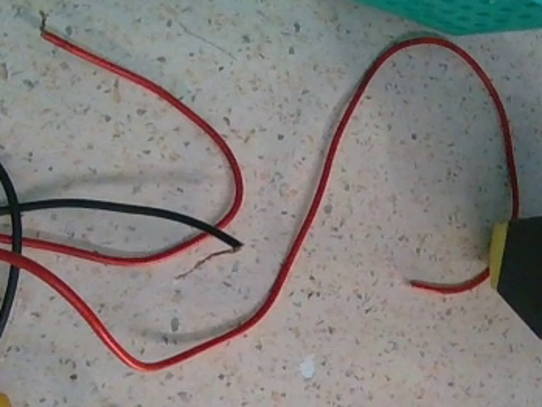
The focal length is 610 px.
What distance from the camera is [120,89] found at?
23.9 cm

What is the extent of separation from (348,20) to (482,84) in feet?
0.29

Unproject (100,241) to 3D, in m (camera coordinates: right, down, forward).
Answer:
(-0.064, 0.014, 0.231)

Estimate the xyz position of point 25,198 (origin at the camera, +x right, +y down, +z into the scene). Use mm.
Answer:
(-88, -2, 222)

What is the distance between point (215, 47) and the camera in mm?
257

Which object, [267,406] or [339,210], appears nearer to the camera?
[267,406]

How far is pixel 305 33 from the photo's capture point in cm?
27.6

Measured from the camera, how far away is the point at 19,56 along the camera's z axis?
22.5cm

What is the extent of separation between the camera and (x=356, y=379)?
0.896ft

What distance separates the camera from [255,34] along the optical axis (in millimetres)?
266

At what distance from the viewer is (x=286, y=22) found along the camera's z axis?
0.27m

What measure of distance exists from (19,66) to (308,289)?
145mm

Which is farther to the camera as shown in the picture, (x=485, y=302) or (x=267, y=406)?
(x=485, y=302)

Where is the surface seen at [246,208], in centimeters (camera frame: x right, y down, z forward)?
(-1.0, 0.2, 25.7)

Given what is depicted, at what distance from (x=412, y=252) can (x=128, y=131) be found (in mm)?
145

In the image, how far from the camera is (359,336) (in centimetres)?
27.5

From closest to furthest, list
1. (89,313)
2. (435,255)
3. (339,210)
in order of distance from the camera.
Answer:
(89,313) → (339,210) → (435,255)

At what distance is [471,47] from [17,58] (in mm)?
223

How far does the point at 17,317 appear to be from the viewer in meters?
0.22

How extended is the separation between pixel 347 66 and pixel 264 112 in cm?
5.0

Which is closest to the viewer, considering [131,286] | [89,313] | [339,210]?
[89,313]

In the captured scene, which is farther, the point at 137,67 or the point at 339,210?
the point at 339,210

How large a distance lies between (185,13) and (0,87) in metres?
0.08
